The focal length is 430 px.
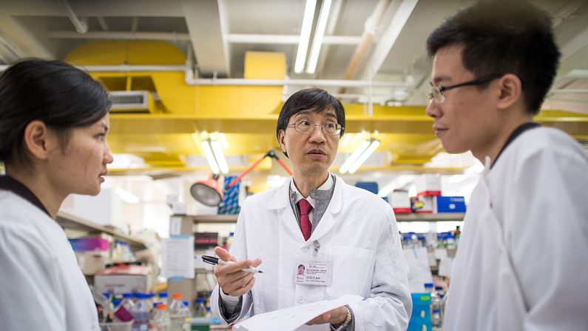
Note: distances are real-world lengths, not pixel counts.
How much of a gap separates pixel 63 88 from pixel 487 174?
40.5 inches

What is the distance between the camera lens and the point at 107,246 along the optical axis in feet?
15.4

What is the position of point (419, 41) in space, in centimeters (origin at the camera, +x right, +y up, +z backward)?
(139, 137, -475)

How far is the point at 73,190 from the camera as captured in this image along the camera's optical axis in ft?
3.60

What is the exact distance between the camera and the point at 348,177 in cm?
885

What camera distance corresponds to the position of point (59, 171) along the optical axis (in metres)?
1.05

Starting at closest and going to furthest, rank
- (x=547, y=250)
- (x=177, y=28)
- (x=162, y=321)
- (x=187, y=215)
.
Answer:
(x=547, y=250), (x=162, y=321), (x=187, y=215), (x=177, y=28)

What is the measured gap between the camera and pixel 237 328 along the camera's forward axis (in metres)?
1.28

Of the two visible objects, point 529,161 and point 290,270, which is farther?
point 290,270

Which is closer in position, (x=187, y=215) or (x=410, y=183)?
(x=187, y=215)

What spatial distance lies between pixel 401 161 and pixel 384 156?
0.30 m

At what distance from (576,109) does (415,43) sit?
2.90 meters

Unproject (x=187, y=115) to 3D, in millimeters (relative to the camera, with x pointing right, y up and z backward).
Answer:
(-1204, 560, -4848)

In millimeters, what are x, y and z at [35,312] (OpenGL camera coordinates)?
(-512, -292, -850)

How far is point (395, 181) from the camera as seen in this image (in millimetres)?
10938

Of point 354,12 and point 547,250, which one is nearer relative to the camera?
point 547,250

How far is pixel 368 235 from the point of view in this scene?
1.62 meters

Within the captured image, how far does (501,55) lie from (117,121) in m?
4.65

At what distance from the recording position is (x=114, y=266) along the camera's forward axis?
437cm

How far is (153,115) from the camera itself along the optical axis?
4938 millimetres

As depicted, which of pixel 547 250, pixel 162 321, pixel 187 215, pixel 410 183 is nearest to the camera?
pixel 547 250

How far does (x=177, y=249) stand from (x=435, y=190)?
8.60 feet

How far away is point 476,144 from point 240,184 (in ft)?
12.7
